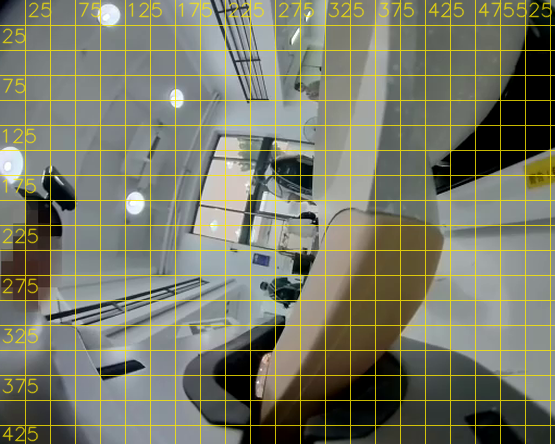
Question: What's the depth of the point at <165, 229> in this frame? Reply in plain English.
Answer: The z-distance from the camera to the point at <165, 229> is 441 cm.

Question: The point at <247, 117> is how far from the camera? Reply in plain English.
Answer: The z-distance from the camera to the point at <247, 117> is 501 cm.

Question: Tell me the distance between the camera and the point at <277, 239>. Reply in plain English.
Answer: The camera sees the point at <277, 239> at a depth of 453 cm.

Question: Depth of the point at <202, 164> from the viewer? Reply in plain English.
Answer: The distance from the camera to the point at <202, 164> is 496 cm.

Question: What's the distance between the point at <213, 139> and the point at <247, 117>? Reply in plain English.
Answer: A string stretched from the point at <213, 139> to the point at <247, 117> would measure 133 cm.

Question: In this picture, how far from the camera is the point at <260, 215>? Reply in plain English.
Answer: From the viewpoint of this photo, the point at <260, 215> is 469 cm away.

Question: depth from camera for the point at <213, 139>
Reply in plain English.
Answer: The point at <213, 139> has a depth from the camera of 518 cm.

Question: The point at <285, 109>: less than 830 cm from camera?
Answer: Yep

